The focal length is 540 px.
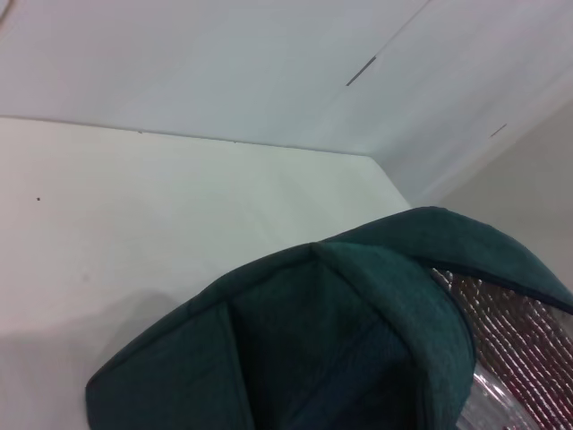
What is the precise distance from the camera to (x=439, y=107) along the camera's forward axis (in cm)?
82.0

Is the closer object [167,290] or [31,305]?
[31,305]

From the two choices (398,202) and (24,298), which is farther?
(398,202)

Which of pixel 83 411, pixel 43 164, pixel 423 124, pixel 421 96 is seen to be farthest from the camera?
pixel 423 124

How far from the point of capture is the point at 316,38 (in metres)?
0.48

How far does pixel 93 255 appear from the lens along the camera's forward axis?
0.34 metres

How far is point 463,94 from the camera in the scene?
0.83m

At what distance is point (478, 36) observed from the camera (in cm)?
66.3

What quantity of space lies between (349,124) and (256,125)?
0.570 feet

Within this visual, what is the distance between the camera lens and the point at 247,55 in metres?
0.45

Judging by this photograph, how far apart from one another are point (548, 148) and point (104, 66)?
1284mm

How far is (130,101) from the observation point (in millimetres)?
420

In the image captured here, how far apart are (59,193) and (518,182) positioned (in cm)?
131.6

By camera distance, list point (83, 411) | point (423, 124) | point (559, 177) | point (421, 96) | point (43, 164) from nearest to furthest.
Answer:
point (83, 411) < point (43, 164) < point (421, 96) < point (423, 124) < point (559, 177)

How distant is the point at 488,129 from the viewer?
1.12 metres

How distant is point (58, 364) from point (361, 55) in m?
0.41

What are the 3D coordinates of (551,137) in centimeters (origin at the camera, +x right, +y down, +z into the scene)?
(67.4, -20.0, 137.4)

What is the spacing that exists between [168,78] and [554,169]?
4.045ft

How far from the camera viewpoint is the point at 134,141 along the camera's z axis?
0.45m

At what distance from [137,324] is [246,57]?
0.769ft

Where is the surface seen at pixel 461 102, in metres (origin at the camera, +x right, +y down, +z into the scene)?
(0.282, -0.180, 0.859)

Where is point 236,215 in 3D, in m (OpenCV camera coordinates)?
(-0.040, -0.002, 0.492)

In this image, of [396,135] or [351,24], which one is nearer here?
[351,24]
